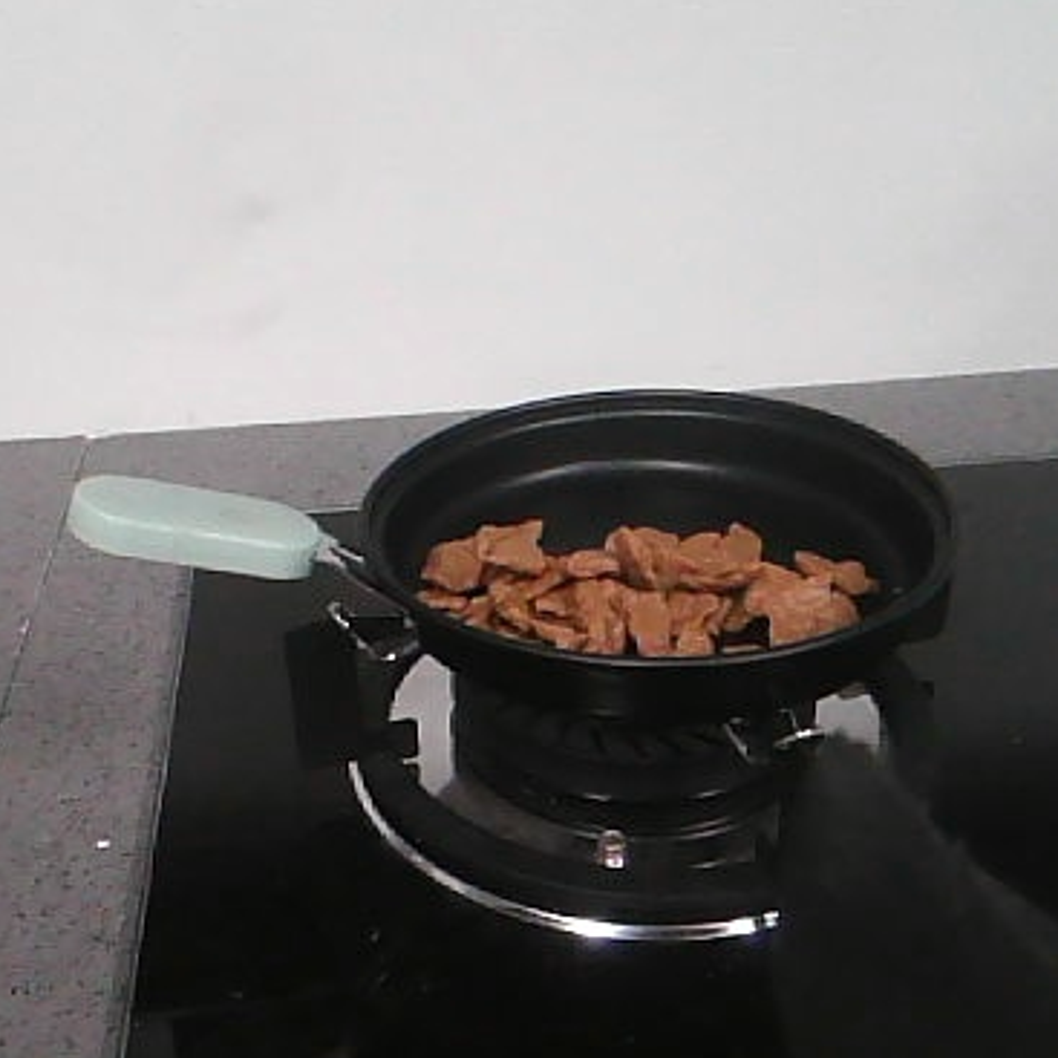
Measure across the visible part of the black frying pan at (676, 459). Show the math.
True size ≈ 20.4 cm
Edges: (151, 556), (949, 556)
Size in pixels = 949 - 151 = 798 px
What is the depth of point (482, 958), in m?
0.372
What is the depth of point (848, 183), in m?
0.645
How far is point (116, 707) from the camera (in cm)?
49.1
